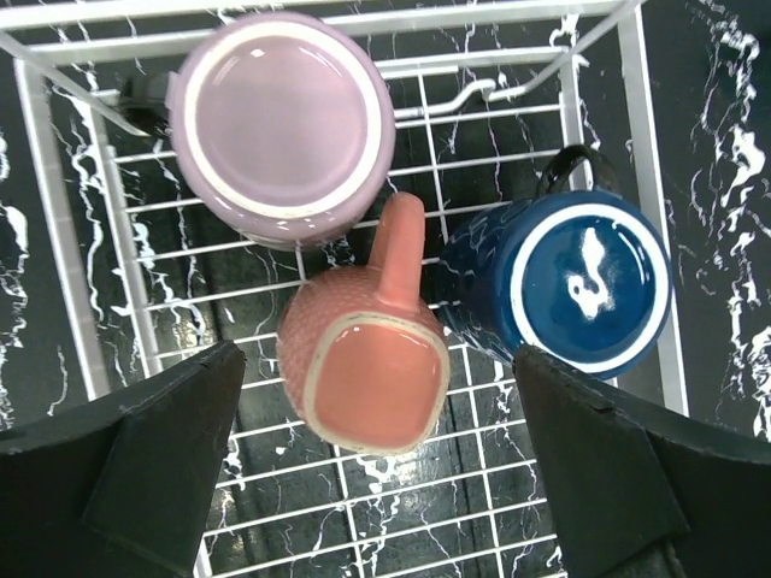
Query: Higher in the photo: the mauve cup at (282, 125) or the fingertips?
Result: The mauve cup at (282, 125).
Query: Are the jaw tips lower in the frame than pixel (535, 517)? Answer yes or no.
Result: No.
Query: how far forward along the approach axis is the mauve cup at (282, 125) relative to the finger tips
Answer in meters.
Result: Roughly 0.075 meters.
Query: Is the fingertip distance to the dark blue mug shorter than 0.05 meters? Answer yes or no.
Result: No.
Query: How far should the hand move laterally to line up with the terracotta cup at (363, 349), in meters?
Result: Left: 0.006 meters.
